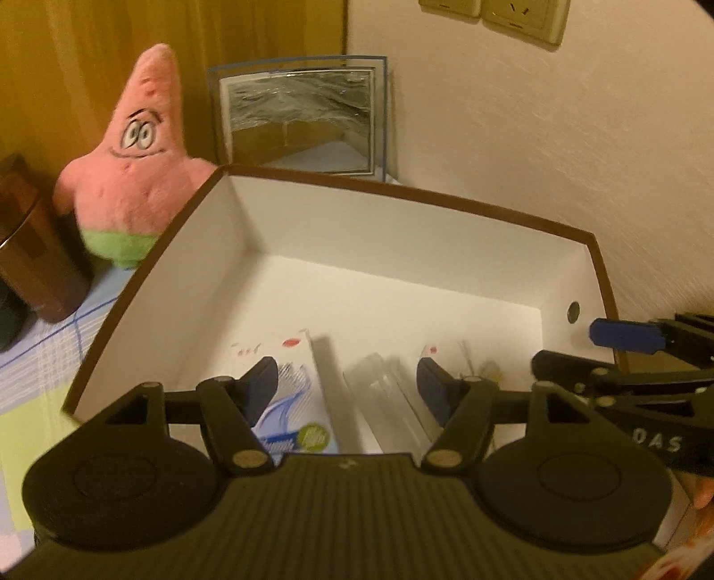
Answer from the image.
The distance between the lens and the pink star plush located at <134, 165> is 10.2 in.
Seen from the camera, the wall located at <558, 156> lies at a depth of 9.4 in.
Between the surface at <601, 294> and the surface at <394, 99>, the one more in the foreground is the surface at <601, 294>.
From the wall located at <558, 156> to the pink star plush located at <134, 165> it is 15.5 in.
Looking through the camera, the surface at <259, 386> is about 4.5 in away.
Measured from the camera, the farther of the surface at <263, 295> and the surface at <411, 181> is the surface at <411, 181>.
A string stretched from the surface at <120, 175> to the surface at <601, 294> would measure 17.0 in.
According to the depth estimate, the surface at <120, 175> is 9.9 in from the camera.
